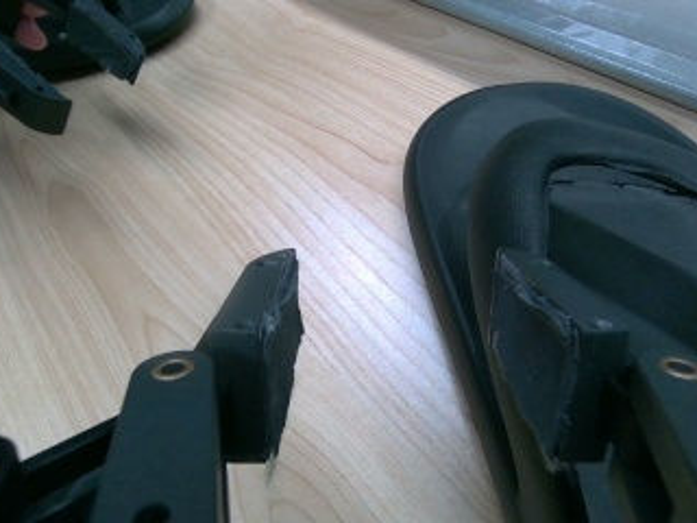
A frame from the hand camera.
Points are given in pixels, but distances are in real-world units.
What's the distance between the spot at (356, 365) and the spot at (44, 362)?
About 13.8 centimeters.
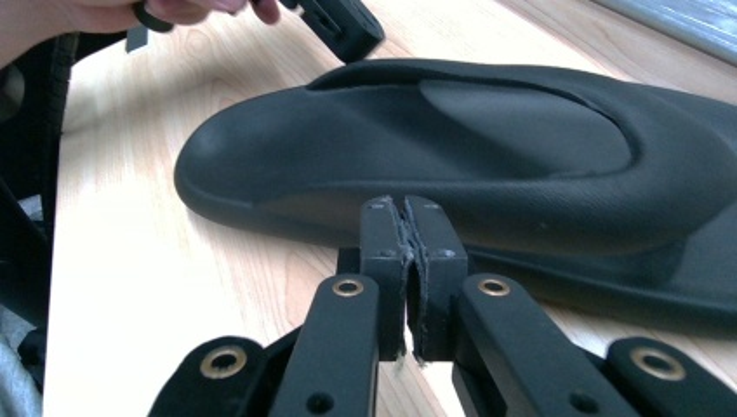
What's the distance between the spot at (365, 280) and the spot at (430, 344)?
About 2.1 centimeters.
